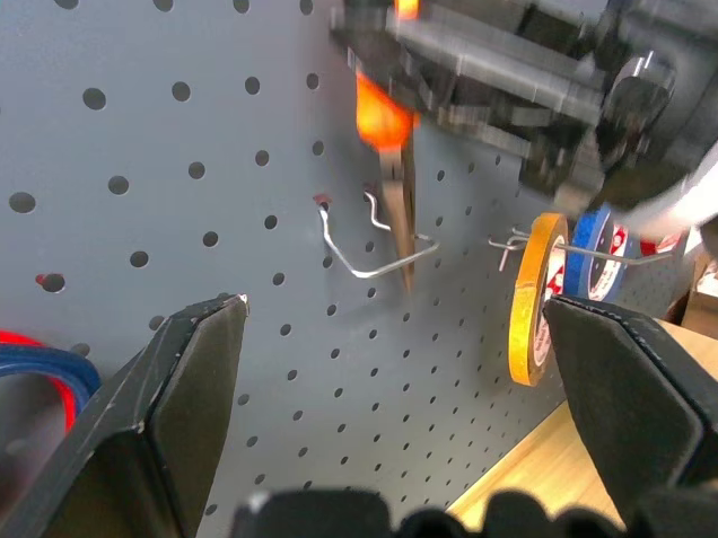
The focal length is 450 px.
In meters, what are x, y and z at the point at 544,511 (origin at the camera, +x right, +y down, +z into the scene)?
(0.022, 0.029, 0.052)

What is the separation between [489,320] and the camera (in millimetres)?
294

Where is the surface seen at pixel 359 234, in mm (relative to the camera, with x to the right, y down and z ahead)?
(0, -16, 199)

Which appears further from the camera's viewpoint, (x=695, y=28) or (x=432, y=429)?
(x=432, y=429)

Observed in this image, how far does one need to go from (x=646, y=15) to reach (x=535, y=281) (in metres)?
0.143

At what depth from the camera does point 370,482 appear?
26.5 cm

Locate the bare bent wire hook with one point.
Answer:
(362, 273)

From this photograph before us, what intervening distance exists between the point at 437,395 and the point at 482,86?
21.6cm

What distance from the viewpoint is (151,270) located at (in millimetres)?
147

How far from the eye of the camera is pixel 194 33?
5.25 inches

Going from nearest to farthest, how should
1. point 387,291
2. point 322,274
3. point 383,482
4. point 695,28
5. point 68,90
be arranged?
point 695,28
point 68,90
point 322,274
point 387,291
point 383,482

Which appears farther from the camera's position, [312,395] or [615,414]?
[312,395]

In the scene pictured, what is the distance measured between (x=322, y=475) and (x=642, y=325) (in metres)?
0.199

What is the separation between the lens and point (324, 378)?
214 mm

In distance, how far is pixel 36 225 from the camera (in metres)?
0.123

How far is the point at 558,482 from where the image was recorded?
359 mm

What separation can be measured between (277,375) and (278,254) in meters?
0.056

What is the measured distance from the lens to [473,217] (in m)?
0.248
